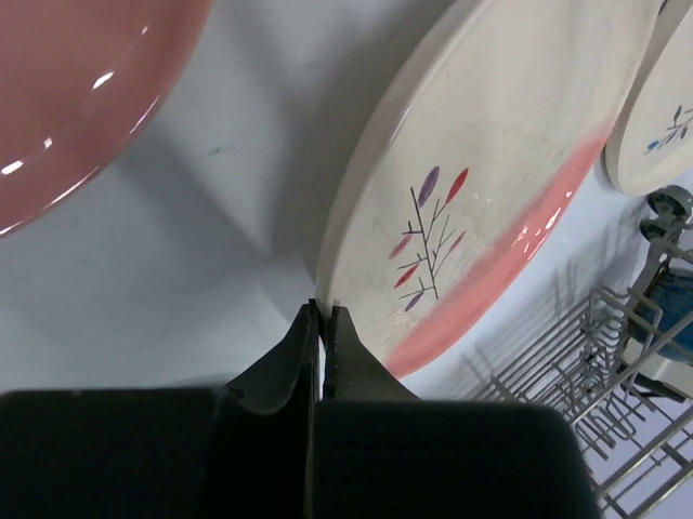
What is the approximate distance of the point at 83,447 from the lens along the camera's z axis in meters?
0.031

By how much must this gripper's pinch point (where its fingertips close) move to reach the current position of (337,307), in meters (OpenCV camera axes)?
(0.003, -0.003, -0.012)

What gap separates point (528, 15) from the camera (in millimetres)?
158

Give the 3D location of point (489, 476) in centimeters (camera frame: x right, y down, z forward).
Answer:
(1.0, 1.5, 2.9)

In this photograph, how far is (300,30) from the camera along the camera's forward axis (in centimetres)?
12.3

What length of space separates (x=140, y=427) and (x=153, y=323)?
14.3 cm

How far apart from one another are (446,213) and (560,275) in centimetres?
22.6

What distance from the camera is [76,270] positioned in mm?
132

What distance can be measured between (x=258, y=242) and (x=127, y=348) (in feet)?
0.213

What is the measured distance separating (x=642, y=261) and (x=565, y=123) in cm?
38.6

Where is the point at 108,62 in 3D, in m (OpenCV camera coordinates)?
(-0.055, -0.047, 0.098)

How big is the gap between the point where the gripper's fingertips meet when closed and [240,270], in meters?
0.043

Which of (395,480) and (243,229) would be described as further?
(243,229)

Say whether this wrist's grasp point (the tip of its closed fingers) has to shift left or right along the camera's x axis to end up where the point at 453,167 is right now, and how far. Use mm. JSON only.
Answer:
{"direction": "right", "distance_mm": 54}

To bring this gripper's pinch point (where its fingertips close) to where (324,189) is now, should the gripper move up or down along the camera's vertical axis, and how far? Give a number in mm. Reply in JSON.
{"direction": "up", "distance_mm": 46}

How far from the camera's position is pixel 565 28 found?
6.74 inches

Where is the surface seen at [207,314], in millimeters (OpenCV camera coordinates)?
(-57, 21, 174)

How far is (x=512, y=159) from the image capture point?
208 millimetres

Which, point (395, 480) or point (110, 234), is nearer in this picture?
point (395, 480)

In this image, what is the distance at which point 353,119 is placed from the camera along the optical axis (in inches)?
6.03

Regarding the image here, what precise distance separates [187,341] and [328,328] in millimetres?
86

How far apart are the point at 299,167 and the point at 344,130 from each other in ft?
0.070

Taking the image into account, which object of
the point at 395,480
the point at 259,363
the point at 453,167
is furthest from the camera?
the point at 453,167

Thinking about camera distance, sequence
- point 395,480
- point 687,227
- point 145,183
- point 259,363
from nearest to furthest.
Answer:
point 395,480
point 259,363
point 145,183
point 687,227

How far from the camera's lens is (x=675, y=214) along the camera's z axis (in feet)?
1.190

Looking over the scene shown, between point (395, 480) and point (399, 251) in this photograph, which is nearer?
point (395, 480)

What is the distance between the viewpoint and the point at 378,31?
137 mm
